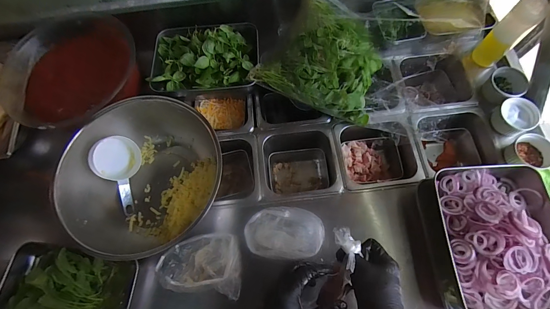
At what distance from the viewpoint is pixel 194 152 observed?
647 mm

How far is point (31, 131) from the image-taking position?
680mm

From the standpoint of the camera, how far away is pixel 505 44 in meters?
0.640

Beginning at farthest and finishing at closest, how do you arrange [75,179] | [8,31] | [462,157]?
[8,31], [462,157], [75,179]

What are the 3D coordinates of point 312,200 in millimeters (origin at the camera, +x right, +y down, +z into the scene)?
(79, 97, 602)

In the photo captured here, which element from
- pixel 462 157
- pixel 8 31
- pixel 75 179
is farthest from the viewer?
pixel 8 31

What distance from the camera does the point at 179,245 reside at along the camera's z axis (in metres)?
0.558

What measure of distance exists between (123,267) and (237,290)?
0.233 meters

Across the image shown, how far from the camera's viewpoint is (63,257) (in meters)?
0.547

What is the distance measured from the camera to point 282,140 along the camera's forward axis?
666mm

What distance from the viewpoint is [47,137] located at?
713 mm

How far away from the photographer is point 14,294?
1.751ft

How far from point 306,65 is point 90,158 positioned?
479 mm

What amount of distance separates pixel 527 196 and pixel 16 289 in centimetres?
97.0

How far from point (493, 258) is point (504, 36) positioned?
0.491m

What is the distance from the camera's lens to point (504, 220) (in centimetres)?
46.6

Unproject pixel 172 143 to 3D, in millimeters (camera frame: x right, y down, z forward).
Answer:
(-237, -25, 658)

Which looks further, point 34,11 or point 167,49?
point 34,11

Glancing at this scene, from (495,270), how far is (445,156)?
1.103 ft

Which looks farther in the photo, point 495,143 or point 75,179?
point 495,143

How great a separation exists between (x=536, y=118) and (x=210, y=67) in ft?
2.374

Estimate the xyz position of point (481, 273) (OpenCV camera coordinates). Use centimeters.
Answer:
(33.5, 19.3, 46.1)
